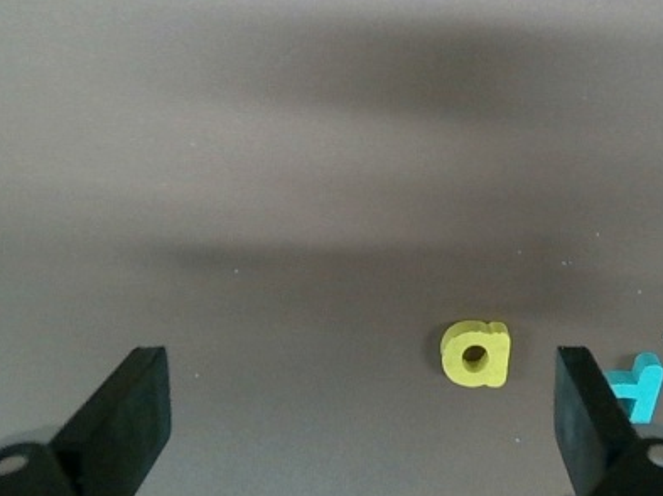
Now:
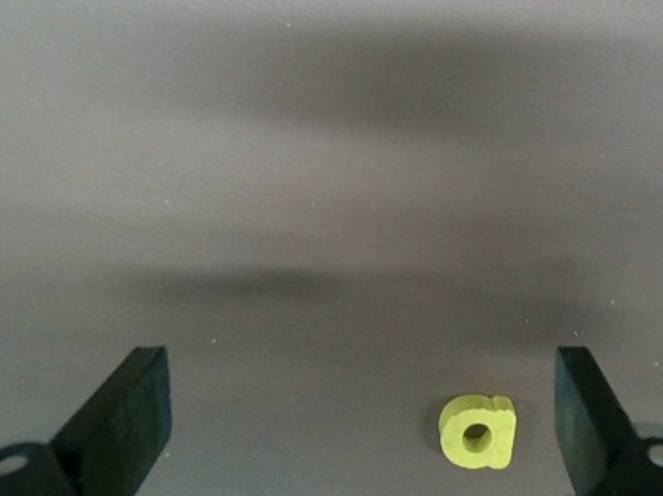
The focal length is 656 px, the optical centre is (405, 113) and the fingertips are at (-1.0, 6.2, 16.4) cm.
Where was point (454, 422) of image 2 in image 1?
[454, 344]
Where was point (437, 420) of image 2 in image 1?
[439, 344]
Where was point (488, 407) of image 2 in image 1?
[484, 330]
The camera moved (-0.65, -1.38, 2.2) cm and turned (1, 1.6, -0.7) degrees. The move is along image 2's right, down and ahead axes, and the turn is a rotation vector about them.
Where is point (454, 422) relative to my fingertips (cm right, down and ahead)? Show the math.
In image 1: (454, 344)
Lens distortion: small
With the camera's turn undone = (454, 344) rotated by (-1, -1.6, 0.7) degrees = (433, 357)
Parallax in y = 357 - 422 = -65 px
Pixels from centre = 357 - 113 = 244 px
Depth = (focal length * move down - pixels from centre * move ahead) / parallax = (656 * (-1.38) - 244 * 2.2) / (-65) = (-905.28 - 536.8) / (-65) = -1442.08 / (-65) = 22.2 cm
Right of the camera = (x - centre x) * depth / focal length = (454 - 405) * 22.2 / 656 = 1.7 cm
Down from the camera = (y - centre y) * depth / focal length = (422 - 113) * 22.2 / 656 = 10.5 cm
From the fingertips = (right, down, depth) - fingertips = (1.7, 10.5, 22.2) - (-1.0, 6.2, 16.4) = (2.7, 4.3, 5.8) cm
Between the fingers? no
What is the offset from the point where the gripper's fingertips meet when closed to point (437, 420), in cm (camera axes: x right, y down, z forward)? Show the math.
In image 1: (439, 344)
Lens distortion: small
With the camera's turn undone = (439, 344) rotated by (-1, -1.6, 0.7) degrees = (418, 357)
Parallax in y = 357 - 420 = -63 px
Pixels from centre = 357 - 113 = 244 px
Depth = (focal length * move down - pixels from centre * move ahead) / parallax = (656 * (-1.38) - 244 * 2.2) / (-63) = (-905.28 - 536.8) / (-63) = -1442.08 / (-63) = 22.9 cm
Right of the camera = (x - centre x) * depth / focal length = (437 - 405) * 22.9 / 656 = 1.1 cm
Down from the camera = (y - centre y) * depth / focal length = (420 - 113) * 22.9 / 656 = 10.7 cm
From the fingertips = (right, down, depth) - fingertips = (1.1, 10.7, 22.9) - (-1.0, 6.2, 16.4) = (2.1, 4.5, 6.5) cm
Between the fingers? no
